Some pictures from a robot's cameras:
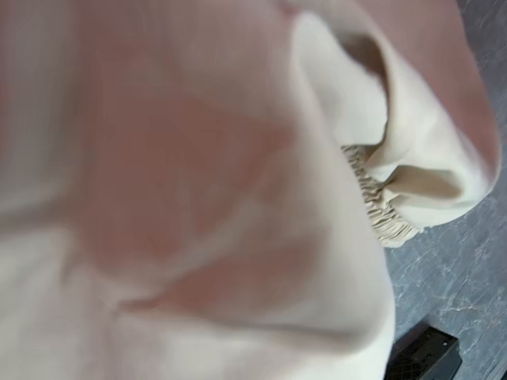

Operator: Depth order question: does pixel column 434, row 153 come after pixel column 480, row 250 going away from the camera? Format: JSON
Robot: {"value": false}
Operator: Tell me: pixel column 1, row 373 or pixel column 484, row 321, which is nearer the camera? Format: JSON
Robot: {"value": "pixel column 1, row 373"}
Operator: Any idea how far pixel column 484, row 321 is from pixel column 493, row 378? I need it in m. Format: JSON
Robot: {"value_m": 0.067}
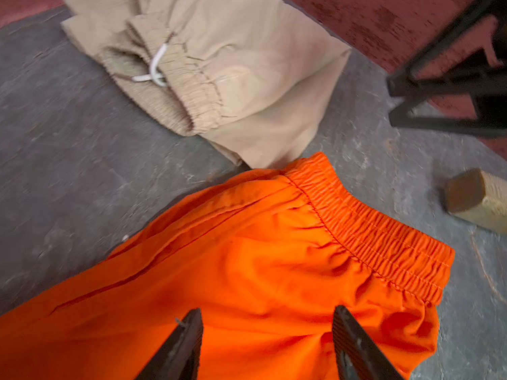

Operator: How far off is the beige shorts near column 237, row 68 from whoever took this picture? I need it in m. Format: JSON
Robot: {"value_m": 0.265}
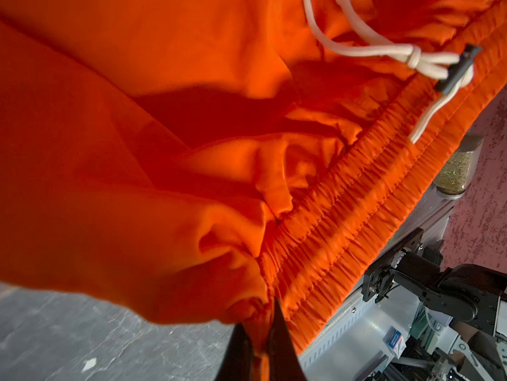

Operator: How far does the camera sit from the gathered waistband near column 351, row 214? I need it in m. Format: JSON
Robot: {"value_m": 0.116}
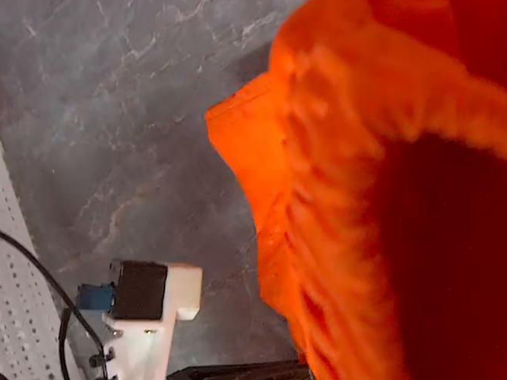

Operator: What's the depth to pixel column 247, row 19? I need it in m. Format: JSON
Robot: {"value_m": 0.401}
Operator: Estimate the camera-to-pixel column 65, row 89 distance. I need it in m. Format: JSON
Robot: {"value_m": 0.557}
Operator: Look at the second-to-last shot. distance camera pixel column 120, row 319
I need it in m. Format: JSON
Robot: {"value_m": 0.152}
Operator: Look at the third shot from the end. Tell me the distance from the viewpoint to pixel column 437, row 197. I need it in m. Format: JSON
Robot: {"value_m": 0.299}
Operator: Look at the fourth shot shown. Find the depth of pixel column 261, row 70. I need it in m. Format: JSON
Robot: {"value_m": 0.396}
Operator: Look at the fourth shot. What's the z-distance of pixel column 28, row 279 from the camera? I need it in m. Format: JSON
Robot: {"value_m": 0.586}
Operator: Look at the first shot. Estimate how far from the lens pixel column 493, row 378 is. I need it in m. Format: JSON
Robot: {"value_m": 0.334}
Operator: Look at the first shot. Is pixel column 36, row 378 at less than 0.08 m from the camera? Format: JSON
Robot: {"value": false}
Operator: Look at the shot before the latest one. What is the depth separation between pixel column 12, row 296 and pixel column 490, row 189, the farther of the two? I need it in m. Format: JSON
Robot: {"value_m": 0.386}
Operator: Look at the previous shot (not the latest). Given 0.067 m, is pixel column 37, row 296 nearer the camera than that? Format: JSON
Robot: {"value": false}
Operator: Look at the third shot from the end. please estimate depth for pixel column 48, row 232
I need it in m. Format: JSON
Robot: {"value_m": 0.208}
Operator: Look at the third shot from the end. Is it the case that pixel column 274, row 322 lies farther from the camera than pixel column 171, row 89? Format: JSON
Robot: {"value": false}
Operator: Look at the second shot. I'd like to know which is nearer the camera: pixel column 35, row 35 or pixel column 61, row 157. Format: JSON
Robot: {"value": "pixel column 61, row 157"}
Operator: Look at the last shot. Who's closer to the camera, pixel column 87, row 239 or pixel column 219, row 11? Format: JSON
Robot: {"value": "pixel column 219, row 11"}
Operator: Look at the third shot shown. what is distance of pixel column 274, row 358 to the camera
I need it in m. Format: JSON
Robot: {"value_m": 0.063}
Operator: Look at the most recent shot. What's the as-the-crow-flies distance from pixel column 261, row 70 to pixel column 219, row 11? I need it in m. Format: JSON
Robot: {"value_m": 0.057}
